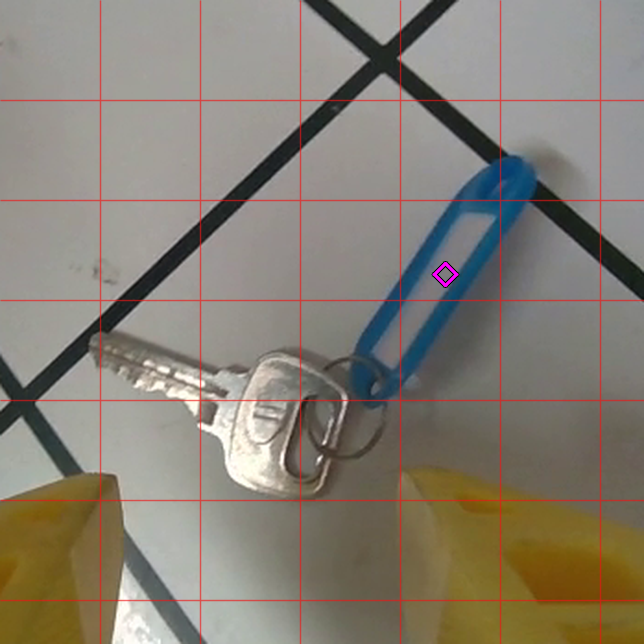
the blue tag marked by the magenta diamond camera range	13.2 cm
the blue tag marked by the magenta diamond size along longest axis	5.0 cm
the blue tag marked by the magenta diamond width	1.2 cm
